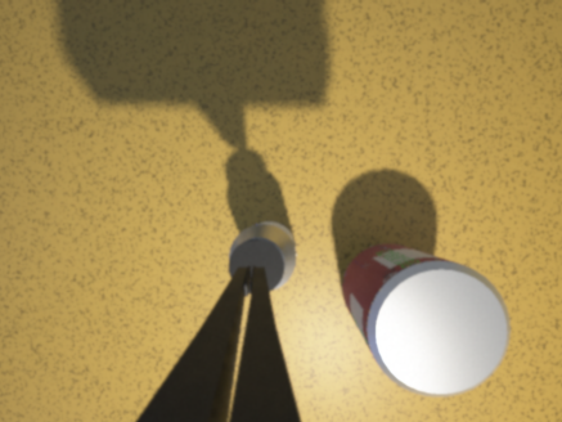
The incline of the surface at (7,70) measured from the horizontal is 0 degrees.
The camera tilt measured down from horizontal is 88 degrees.
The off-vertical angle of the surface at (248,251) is 90 degrees.
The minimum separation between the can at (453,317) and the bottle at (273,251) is 4.4 cm.
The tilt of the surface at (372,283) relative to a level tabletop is 90 degrees.
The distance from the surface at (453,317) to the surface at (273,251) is 10.0 cm.
